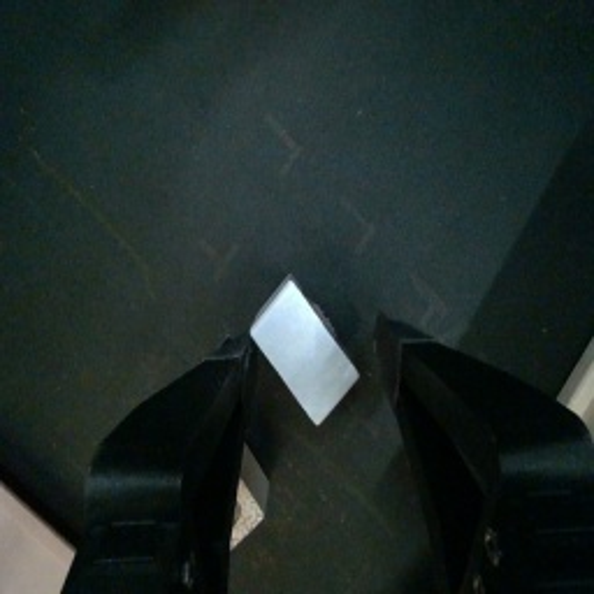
**Is the flat black table located at (186, 142) farther from the camera than pixel (163, 513), or is it the other way around?**
flat black table located at (186, 142)

**Give me the range from the camera to pixel (281, 265). Measure in centimetres. Digits only.**
17.2

**In this picture, how far from the camera is pixel (89, 288) (centimetres)? Digits only.**
17.4

**distance camera pixel (147, 233)
Measure in centimetres. Digits only.**
17.2

**What's the distance to pixel (103, 293) from the camera position (centimetres)? Digits only.**
17.4

**Would you say pixel (203, 200) lies more than 10 cm from where the camera is?**
Yes

**So how far away from us is pixel (372, 302) in this picture (centimetres)? Digits only.**
17.2

